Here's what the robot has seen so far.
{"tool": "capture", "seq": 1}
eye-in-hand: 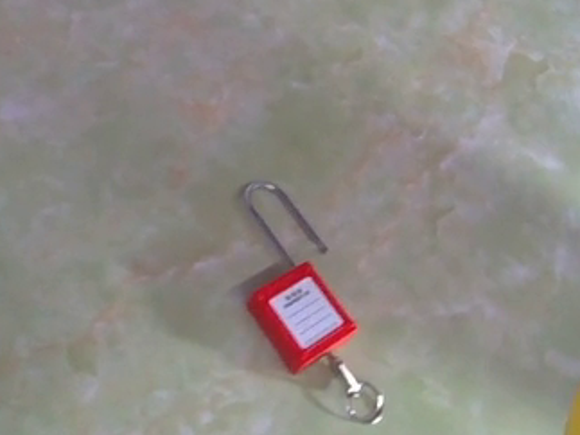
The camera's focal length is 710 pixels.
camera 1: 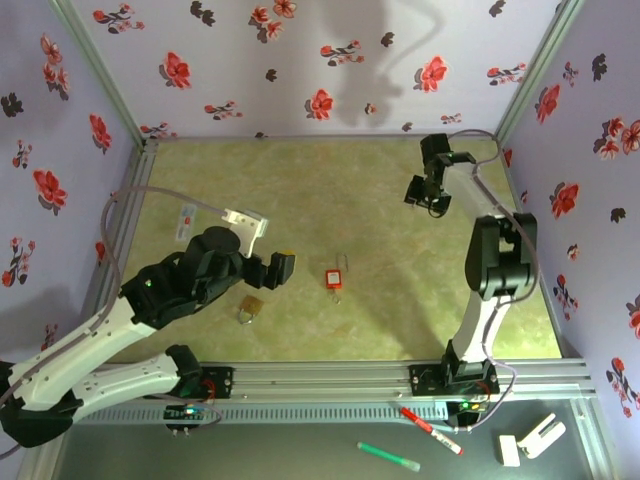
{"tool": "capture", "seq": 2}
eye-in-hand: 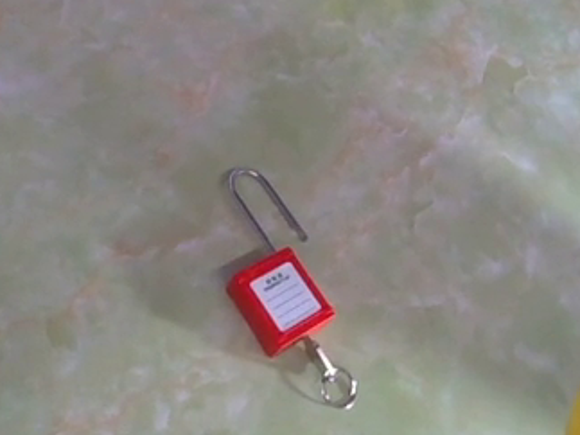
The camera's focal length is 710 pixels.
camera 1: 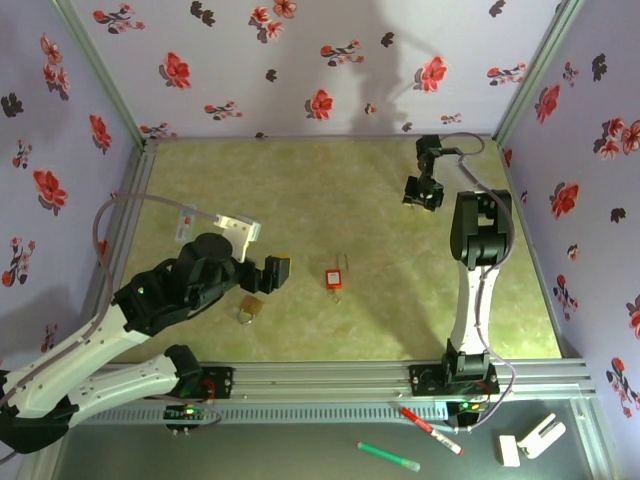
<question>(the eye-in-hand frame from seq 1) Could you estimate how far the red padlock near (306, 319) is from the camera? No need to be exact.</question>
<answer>The distance from the camera to the red padlock near (306, 319) is 37 cm.</answer>
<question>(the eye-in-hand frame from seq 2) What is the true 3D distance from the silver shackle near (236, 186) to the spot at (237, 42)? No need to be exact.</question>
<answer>The vector from the silver shackle near (236, 186) to the spot at (237, 42) has a length of 11 cm.</answer>
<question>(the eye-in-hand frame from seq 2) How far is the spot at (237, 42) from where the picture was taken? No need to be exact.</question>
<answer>The depth of the spot at (237, 42) is 47 cm.</answer>
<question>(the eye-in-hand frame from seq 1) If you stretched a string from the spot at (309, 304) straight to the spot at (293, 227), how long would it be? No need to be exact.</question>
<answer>distance from the spot at (309, 304) to the spot at (293, 227) is roughly 6 cm</answer>
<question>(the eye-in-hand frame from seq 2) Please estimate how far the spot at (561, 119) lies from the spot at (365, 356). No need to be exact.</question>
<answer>Going straight from the spot at (561, 119) to the spot at (365, 356) covers 25 cm.</answer>
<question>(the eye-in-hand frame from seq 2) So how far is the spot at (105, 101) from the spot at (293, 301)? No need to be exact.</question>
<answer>Measured point to point, the spot at (105, 101) and the spot at (293, 301) are 17 cm apart.</answer>
